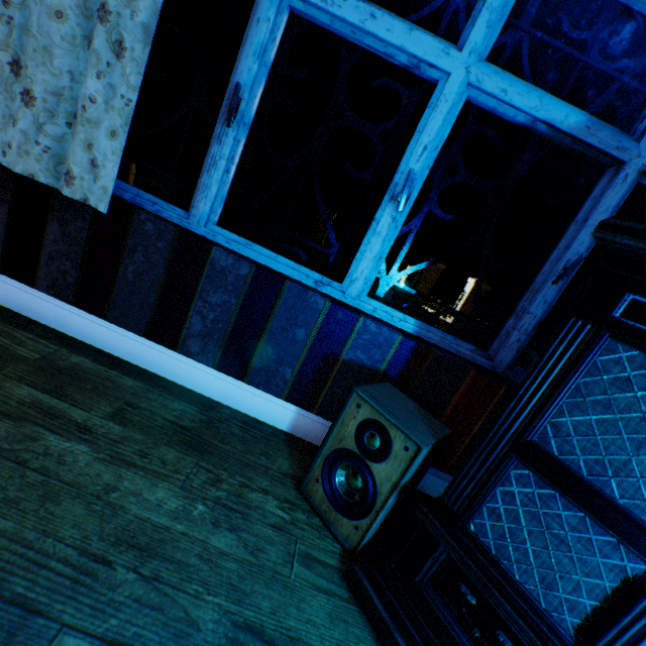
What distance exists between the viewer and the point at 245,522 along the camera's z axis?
121 cm

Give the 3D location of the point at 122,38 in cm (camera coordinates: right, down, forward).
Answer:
(-79, -113, 128)

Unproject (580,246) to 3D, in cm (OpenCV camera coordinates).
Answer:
(123, -36, 154)

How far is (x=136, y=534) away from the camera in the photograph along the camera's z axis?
1.01 metres

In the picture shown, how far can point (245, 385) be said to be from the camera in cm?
175

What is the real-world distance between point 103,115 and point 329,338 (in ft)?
4.53

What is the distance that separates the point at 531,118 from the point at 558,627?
1.83 metres

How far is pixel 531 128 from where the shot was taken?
1463 mm

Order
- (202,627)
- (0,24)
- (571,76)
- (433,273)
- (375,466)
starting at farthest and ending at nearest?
(433,273) → (571,76) → (0,24) → (375,466) → (202,627)

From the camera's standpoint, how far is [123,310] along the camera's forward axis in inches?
66.7

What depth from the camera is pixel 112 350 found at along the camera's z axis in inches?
68.9

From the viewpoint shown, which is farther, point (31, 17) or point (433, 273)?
point (433, 273)

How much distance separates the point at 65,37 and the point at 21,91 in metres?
0.29

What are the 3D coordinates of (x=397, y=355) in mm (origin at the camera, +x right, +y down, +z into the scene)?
(378, 167, 1646)

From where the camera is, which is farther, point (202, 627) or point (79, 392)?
point (79, 392)

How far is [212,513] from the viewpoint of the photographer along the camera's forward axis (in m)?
1.18

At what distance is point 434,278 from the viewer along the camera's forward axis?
15180 mm

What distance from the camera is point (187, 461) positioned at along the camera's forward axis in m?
1.34

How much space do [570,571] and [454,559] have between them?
0.29 m

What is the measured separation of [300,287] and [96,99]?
114 cm

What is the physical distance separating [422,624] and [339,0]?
2.34 meters

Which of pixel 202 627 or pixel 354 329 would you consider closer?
pixel 202 627

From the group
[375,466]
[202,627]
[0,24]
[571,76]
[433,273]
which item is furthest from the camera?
[433,273]
